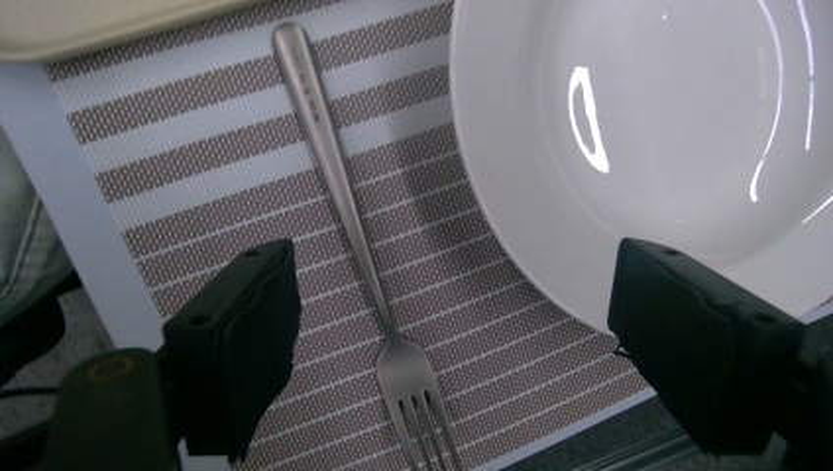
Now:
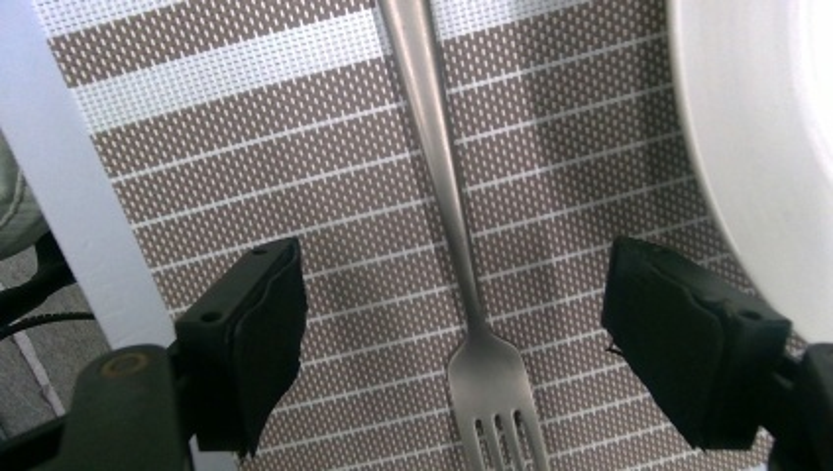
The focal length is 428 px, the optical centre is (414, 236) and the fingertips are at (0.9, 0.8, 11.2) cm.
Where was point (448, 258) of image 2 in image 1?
[367, 290]
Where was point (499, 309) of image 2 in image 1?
[406, 321]
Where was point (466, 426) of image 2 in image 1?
[393, 407]
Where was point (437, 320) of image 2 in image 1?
[365, 334]
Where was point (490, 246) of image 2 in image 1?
[394, 280]
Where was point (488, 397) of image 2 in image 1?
[405, 383]
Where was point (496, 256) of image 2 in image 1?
[398, 286]
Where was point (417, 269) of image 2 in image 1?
[348, 300]
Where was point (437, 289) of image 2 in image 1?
[362, 312]
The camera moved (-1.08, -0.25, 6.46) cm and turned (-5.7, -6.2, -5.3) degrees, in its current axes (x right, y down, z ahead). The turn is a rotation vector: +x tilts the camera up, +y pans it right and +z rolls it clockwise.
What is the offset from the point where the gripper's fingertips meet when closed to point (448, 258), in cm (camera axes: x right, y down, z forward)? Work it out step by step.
Same point in image 1: (367, 290)
Lens distortion: small
Without the rotation = (367, 290) rotated by (5.7, 6.2, 5.3) degrees = (411, 245)
Shift in x = 411 - 448 = -37 px
Pixels from centre = 411 - 414 = -3 px
Depth = (focal length * move right - pixels from centre * move ahead) / shift = (428 * (-1.08) - (-3) * 6.46) / (-37) = (-462.24 - (-19.38)) / (-37) = -442.86 / (-37) = 12.0 cm
Right of the camera = (x - centre x) * depth / focal length = (448 - 414) * 12.0 / 428 = 1.0 cm
Down from the camera = (y - centre y) * depth / focal length = (258 - 236) * 12.0 / 428 = 0.6 cm
From the fingertips = (right, down, depth) - fingertips = (1.0, 0.6, 12.0) - (0.9, 0.8, 11.2) = (0.1, -0.2, 0.8) cm
Between the fingers? maybe
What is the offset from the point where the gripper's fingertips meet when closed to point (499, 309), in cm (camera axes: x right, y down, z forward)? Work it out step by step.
Same point in image 1: (406, 321)
Lens distortion: small
Without the rotation = (406, 321) rotated by (5.7, 6.2, 5.3) degrees = (446, 279)
Shift in x = 446 - 499 = -53 px
Pixels from centre = 446 - 414 = 32 px
Depth = (focal length * move right - pixels from centre * move ahead) / shift = (428 * (-1.08) - 32 * 6.46) / (-53) = (-462.24 - 206.72) / (-53) = -668.96 / (-53) = 12.6 cm
Right of the camera = (x - centre x) * depth / focal length = (499 - 414) * 12.6 / 428 = 2.5 cm
Down from the camera = (y - centre y) * depth / focal length = (309 - 236) * 12.6 / 428 = 2.1 cm
From the fingertips = (right, down, depth) - fingertips = (2.5, 2.1, 12.6) - (0.9, 0.8, 11.2) = (1.6, 1.3, 1.4) cm
Between the fingers? maybe
